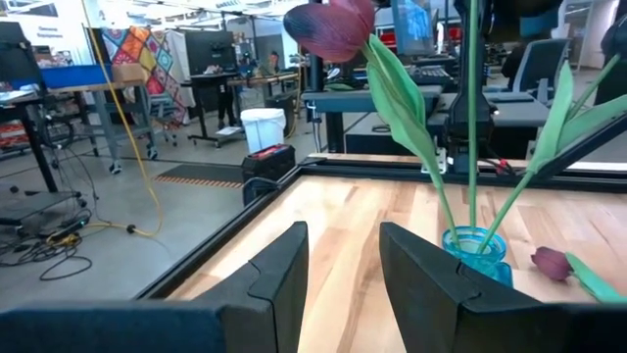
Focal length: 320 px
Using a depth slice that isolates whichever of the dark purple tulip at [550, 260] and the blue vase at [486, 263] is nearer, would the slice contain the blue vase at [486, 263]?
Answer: yes
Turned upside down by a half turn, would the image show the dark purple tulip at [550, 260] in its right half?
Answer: no
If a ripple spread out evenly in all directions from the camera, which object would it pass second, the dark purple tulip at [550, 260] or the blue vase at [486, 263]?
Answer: the dark purple tulip
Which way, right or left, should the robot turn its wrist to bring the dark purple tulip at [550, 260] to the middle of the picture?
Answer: right
